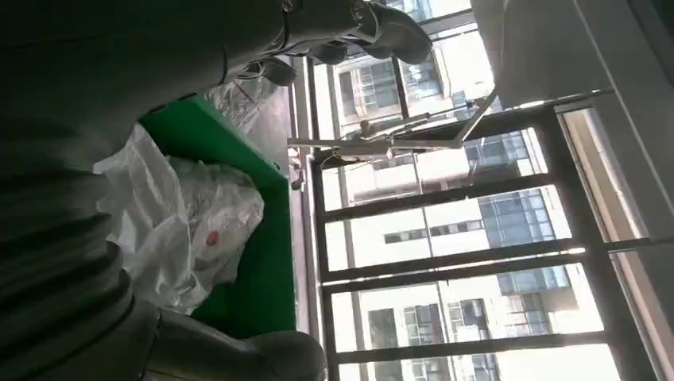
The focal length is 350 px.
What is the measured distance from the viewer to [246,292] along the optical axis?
20.75 inches

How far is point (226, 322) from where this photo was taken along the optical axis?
0.509 metres

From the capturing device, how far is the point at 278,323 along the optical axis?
50.9 cm

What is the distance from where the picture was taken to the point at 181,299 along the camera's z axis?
1.067 feet

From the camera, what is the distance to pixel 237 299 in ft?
1.724

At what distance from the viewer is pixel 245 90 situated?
48.0cm

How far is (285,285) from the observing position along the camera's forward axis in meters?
0.525

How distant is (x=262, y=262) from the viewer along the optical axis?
0.539m

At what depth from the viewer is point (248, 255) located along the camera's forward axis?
21.41 inches
